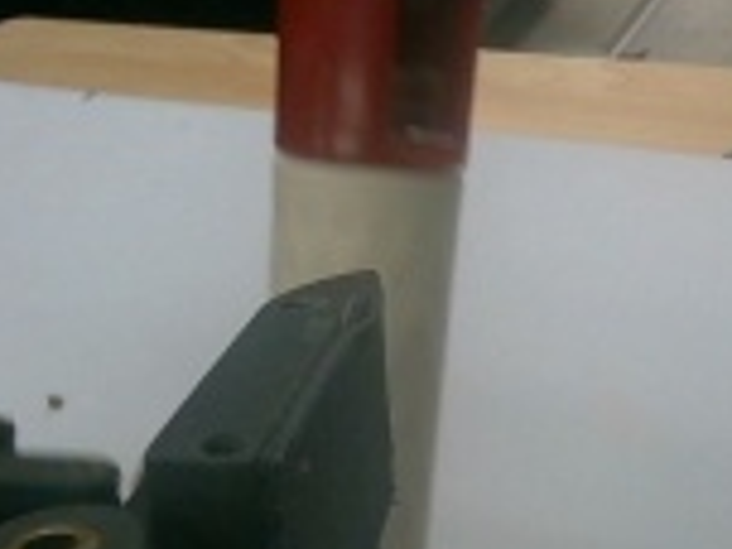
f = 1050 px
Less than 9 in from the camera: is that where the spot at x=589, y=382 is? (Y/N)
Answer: N
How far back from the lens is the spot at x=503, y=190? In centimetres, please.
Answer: I'd say 42 cm.
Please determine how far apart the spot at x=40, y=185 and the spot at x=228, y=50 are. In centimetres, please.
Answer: They're about 16 cm apart.
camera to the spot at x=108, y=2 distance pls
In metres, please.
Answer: Approximately 1.41 m.
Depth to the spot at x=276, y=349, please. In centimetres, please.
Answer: 9 cm.
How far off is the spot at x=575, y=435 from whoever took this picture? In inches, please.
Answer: The depth is 12 in.
